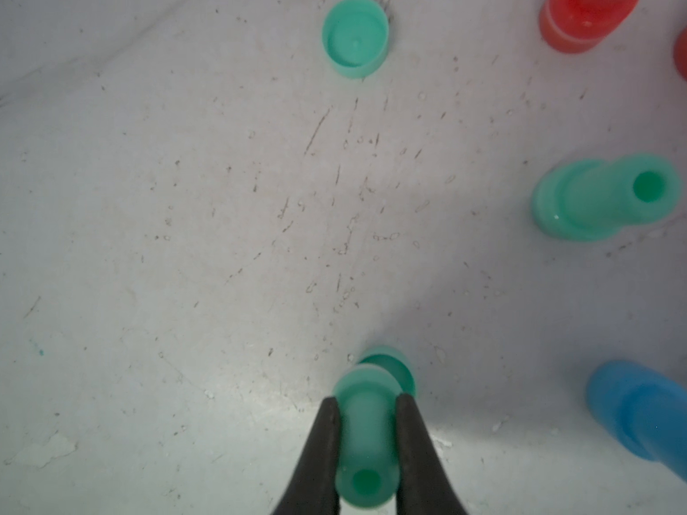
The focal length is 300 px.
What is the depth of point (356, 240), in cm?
12.3
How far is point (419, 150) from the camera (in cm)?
12.0
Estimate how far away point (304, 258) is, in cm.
12.6
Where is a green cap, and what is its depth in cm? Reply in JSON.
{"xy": [357, 19], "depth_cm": 12.0}
